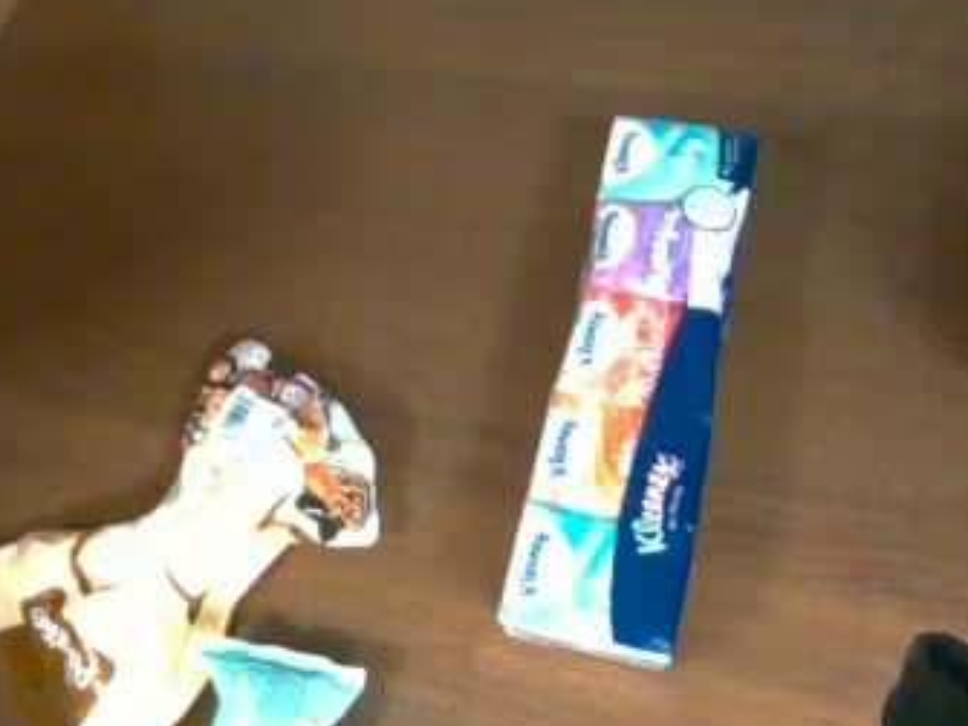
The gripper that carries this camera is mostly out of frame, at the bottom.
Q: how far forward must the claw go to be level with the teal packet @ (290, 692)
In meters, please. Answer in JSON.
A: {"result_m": 0.239}
